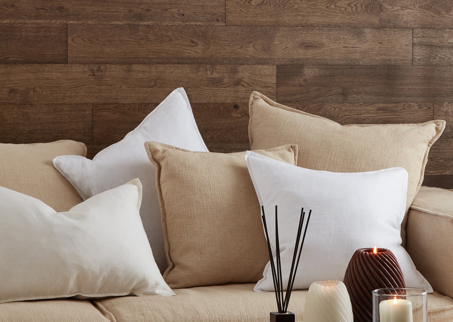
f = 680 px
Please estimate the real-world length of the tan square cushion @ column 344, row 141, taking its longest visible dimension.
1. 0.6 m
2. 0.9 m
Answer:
1.
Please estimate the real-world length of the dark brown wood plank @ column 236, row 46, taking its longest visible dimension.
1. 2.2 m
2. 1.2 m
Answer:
2.
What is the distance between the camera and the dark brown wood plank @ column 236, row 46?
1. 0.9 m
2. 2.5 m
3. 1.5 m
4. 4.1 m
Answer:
2.
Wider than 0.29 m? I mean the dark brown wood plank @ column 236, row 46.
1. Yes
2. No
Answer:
2.
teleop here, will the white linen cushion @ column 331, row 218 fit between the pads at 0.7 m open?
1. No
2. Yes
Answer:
2.
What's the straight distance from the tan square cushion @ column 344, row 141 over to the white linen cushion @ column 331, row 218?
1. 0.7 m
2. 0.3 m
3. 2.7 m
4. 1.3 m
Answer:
2.
